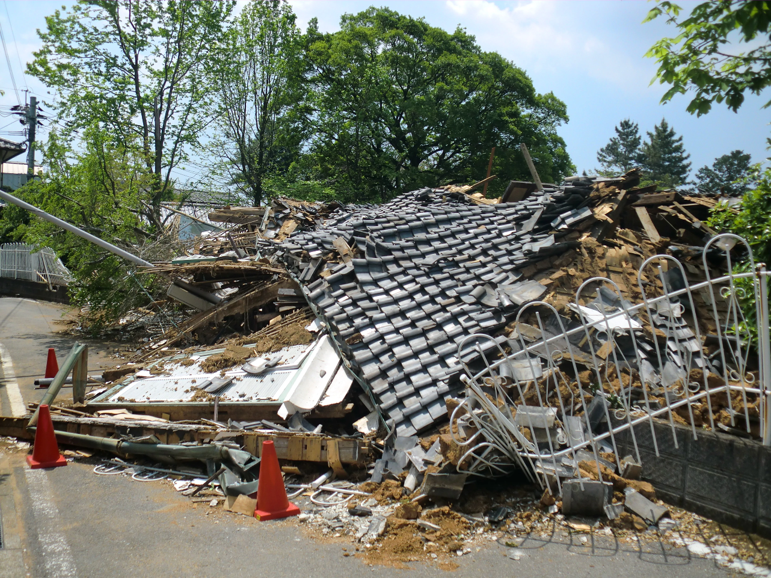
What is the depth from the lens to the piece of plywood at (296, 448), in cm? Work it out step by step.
Edges: (295, 436), (293, 459)
True size parallel to the image plane: about 26.4 cm
Apparent size = sqrt((295 - 293)^2 + (459 - 436)^2) = 23 px
Focal length: about 530 px
Distance = focal length * true size / apparent size = 530 * 26.4 / 23 = 608.3 cm
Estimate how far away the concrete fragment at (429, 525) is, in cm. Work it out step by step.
Edges: (416, 520), (440, 529)
True size parallel to the image plane: about 21.8 cm
Apparent size = sqrt((440 - 416)^2 + (529 - 520)^2) = 26 px
Distance = focal length * true size / apparent size = 530 * 21.8 / 26 = 444.4 cm
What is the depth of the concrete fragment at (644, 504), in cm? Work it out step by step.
Edges: (624, 488), (666, 513)
True size parallel to the image plane: about 40.4 cm
Apparent size = sqrt((666 - 624)^2 + (513 - 488)^2) = 49 px
Distance = focal length * true size / apparent size = 530 * 40.4 / 49 = 437.0 cm
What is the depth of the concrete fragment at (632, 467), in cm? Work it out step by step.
Edges: (631, 455), (631, 479)
True size parallel to the image plane: about 21.5 cm
Apparent size = 479 - 455 = 24 px
Distance = focal length * true size / apparent size = 530 * 21.5 / 24 = 474.8 cm
